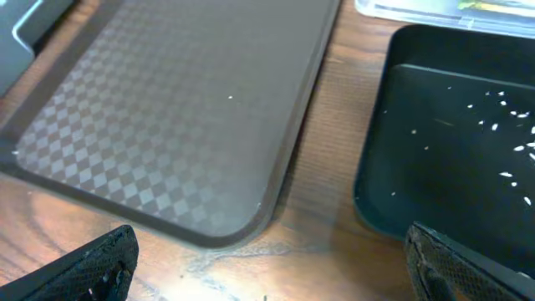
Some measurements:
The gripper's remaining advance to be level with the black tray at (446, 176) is 4.6 in.
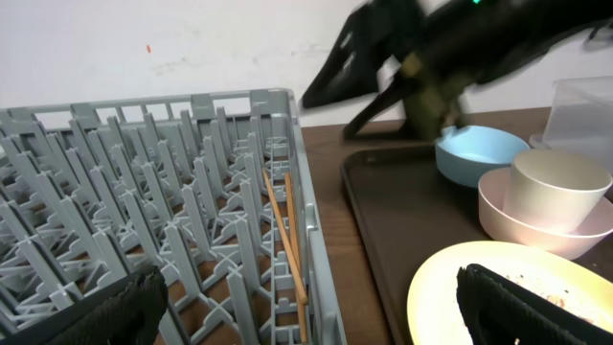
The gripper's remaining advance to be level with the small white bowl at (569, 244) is 5.9 in.
